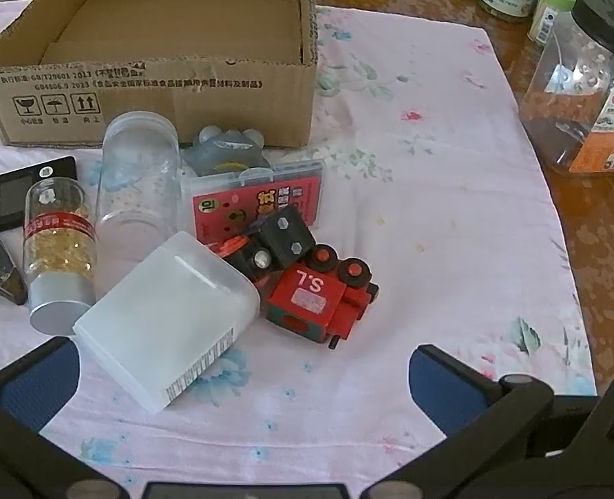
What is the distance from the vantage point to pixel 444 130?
0.417 m

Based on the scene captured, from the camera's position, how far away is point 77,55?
1.342ft

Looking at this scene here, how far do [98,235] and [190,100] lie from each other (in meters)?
0.115

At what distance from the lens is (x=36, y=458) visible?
0.059m

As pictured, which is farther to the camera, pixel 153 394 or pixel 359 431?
pixel 359 431

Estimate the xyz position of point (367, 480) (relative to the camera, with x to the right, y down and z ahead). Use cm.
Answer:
(3.4, 12.0, 24.7)

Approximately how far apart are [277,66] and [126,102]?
0.109 meters

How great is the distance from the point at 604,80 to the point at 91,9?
497 millimetres

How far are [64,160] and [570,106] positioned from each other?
1.320 ft

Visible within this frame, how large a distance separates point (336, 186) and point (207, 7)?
0.886 feet

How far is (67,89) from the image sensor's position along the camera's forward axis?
0.317 metres

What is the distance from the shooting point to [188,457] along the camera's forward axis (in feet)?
0.797

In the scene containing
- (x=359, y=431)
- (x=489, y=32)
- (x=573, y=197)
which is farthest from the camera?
(x=489, y=32)

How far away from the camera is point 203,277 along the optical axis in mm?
262

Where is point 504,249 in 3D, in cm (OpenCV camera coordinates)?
(14.2, 0.1, 34.8)

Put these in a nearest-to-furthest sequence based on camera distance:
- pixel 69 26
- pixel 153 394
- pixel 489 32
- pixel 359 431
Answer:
pixel 153 394, pixel 359 431, pixel 69 26, pixel 489 32

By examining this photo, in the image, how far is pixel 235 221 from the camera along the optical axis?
309 millimetres

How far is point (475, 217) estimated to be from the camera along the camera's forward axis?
0.362m

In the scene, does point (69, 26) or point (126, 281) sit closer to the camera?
point (126, 281)

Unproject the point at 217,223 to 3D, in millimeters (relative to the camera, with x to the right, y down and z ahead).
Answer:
(-54, -16, 305)

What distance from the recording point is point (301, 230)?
28.7cm

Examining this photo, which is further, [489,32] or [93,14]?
[489,32]

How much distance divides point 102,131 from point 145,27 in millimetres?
164
